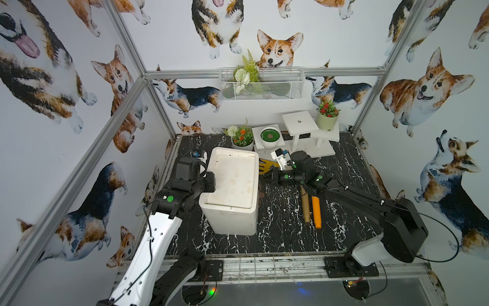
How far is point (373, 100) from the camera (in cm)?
106.1
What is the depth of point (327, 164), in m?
1.087
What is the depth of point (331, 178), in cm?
61.0
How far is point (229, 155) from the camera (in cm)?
82.1
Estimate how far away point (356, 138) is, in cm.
127.2
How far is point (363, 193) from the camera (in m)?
0.529
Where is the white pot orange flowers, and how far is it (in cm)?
(242, 137), 97.7 cm
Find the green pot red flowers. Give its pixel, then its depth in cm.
(327, 114), 97.2 cm
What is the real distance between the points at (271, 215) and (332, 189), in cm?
41.0
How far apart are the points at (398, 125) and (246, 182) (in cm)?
77.4
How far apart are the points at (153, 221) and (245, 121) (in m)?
0.734
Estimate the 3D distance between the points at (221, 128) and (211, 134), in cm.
8.9
